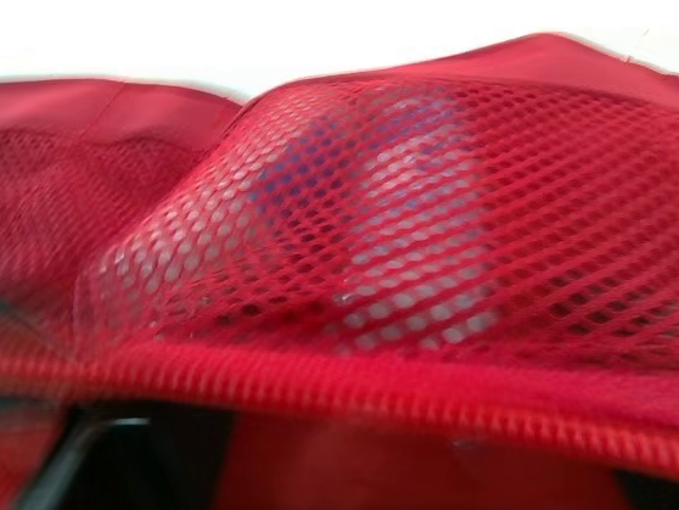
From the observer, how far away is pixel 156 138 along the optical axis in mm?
139

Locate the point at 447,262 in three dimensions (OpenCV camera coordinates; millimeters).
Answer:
(16, 1, 72)

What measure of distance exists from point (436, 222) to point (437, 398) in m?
0.029

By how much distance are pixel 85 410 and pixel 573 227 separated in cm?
7.8

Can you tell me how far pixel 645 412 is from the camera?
0.068 m

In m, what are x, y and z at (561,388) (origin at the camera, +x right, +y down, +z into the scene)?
(0.033, 0.020, 0.070)

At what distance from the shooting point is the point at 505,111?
0.109 meters

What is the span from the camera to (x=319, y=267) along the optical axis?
73 mm

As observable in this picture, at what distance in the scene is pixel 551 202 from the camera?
8.3 cm

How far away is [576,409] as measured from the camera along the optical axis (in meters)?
0.066

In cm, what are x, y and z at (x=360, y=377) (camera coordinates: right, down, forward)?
(0.3, 1.7, 6.6)

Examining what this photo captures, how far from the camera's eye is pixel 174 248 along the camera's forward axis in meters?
0.077

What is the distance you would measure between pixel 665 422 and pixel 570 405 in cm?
1.4

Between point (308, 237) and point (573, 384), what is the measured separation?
47mm

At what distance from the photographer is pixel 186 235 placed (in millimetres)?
79

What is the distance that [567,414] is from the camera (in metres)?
0.065

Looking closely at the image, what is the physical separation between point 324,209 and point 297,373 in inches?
1.23
